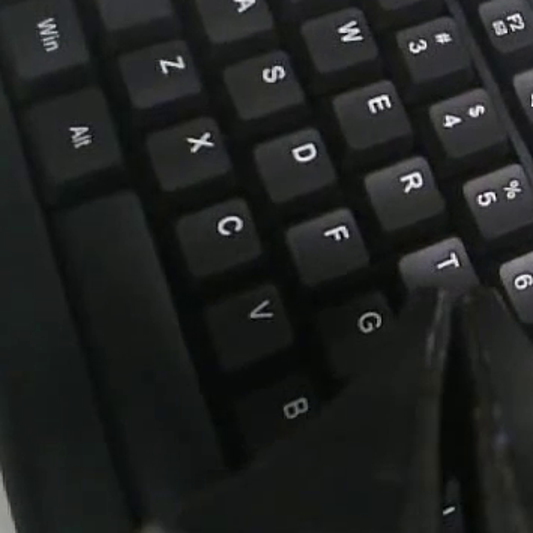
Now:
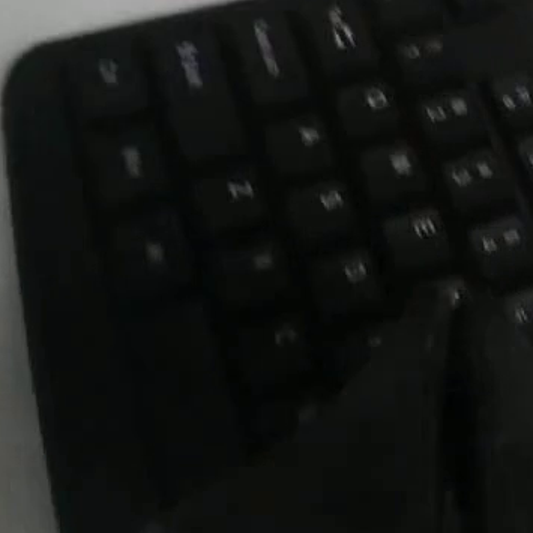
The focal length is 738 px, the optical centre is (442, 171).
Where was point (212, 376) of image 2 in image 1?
[148, 261]
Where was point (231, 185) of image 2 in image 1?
[162, 62]
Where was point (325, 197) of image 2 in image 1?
[267, 72]
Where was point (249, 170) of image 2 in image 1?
[181, 44]
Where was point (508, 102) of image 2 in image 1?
out of view
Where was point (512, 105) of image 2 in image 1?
out of view
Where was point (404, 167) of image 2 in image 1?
[353, 34]
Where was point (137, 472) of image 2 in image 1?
[71, 364]
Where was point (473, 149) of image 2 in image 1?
[430, 17]
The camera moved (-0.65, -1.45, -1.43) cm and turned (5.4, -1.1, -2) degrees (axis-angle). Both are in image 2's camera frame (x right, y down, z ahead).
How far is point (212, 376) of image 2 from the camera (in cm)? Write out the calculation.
In image 1: (148, 261)
Lens distortion: small
Without the rotation = (148, 261) rotated by (-5.4, 1.1, 2) degrees = (156, 321)
Shift in x = 156 - 212 = -56 px
Pixels from centre = 156 - 442 = -286 px
Depth = (focal length · move right - pixels from centre · move ahead) / shift = (738 · (-0.65) - (-286) · (-1.43)) / (-56) = (-479.7 - 408.98) / (-56) = -888.68 / (-56) = 15.9 cm
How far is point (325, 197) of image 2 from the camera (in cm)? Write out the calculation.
In image 1: (267, 72)
Lens distortion: small
Without the rotation = (267, 72) rotated by (-5.4, 1.1, 2) degrees = (286, 137)
Shift in y = 137 - 197 = -60 px
Pixels from centre = 137 - 171 = -34 px
Depth = (focal length · move down - pixels from centre · move ahead) / shift = (738 · (-1.45) - (-34) · (-1.43)) / (-60) = (-1070.1 - 48.62) / (-60) = -1118.72 / (-60) = 18.6 cm
